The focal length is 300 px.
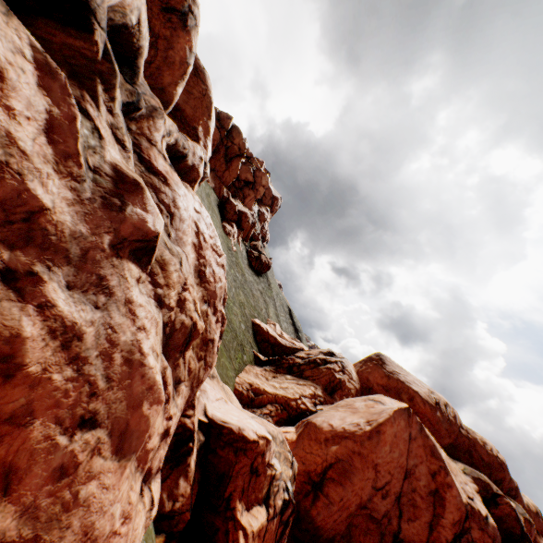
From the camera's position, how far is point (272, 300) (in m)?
65.3

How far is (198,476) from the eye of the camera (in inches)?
421

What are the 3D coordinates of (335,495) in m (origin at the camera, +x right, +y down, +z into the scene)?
(4.13, 14.53, 19.71)

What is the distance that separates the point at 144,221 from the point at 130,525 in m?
4.08

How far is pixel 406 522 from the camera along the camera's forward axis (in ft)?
78.4

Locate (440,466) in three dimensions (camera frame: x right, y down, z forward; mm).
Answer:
(13912, 16149, 25275)

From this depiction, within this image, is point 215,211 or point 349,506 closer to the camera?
point 349,506

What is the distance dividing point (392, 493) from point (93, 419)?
27760 millimetres

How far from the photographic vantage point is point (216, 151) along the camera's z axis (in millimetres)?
54506

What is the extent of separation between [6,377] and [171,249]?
269 cm

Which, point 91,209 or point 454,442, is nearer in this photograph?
point 91,209

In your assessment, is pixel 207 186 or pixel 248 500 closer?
pixel 248 500

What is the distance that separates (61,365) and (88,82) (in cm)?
305

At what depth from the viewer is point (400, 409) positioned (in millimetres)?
23920

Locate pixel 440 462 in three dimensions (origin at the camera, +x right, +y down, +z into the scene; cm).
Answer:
(1399, 1586, 2541)

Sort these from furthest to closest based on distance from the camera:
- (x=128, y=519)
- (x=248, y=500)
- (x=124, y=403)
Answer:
1. (x=248, y=500)
2. (x=128, y=519)
3. (x=124, y=403)

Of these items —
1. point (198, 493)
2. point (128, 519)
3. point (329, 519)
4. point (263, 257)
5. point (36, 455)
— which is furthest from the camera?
point (263, 257)

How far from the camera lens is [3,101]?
7.24 feet

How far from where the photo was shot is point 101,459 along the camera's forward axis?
3446 mm

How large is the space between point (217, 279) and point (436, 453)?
28579mm

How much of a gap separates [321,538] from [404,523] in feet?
28.3

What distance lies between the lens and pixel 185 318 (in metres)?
5.09

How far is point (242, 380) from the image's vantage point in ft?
113
